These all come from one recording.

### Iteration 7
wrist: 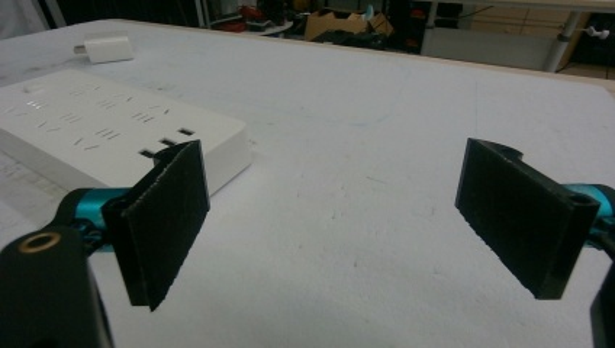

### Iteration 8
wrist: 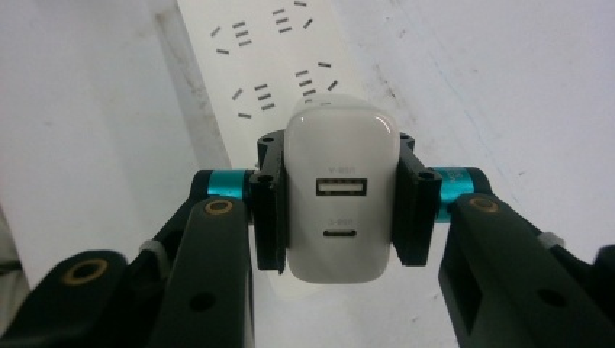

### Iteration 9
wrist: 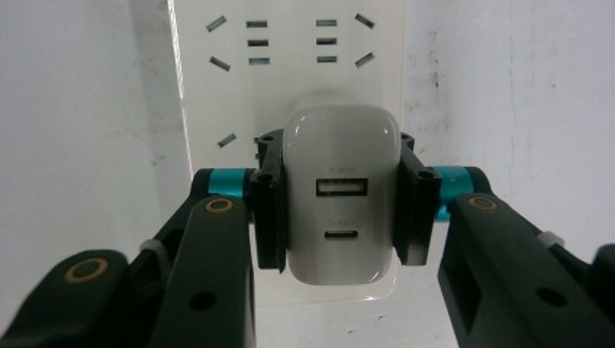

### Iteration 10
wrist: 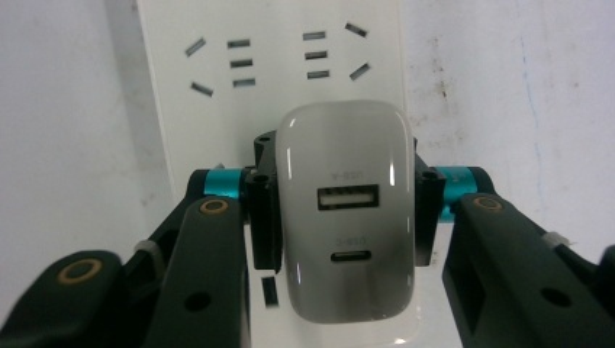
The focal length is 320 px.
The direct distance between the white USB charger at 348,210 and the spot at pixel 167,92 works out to 7.4 centimeters.
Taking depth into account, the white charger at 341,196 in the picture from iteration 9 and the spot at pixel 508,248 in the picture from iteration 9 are 4.3 centimeters apart.
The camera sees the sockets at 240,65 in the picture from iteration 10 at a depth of 10.6 centimeters.
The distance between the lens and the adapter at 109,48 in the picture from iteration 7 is 38.9 centimeters.
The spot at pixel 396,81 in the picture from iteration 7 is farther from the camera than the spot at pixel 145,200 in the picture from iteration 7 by 27.4 centimeters.
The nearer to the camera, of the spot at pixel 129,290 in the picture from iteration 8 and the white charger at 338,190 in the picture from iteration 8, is the spot at pixel 129,290 in the picture from iteration 8.
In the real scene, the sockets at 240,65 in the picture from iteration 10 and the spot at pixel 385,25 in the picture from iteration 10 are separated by 5.1 centimeters, point to point.
